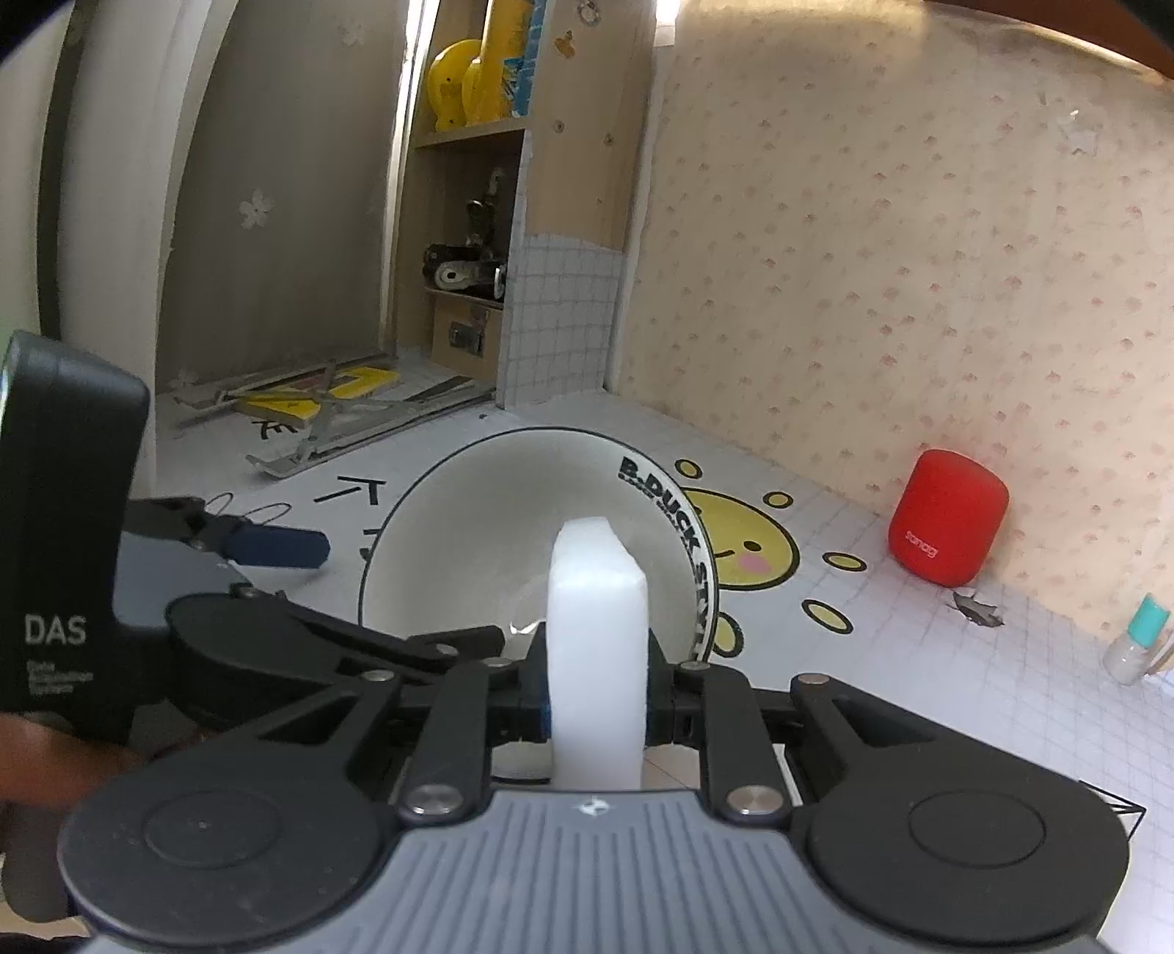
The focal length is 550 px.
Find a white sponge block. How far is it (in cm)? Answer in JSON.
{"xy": [596, 594], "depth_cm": 9.0}
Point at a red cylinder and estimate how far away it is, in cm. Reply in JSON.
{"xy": [952, 508], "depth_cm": 29.7}
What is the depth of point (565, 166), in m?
0.398
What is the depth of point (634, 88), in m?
0.401
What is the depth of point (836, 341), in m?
0.385
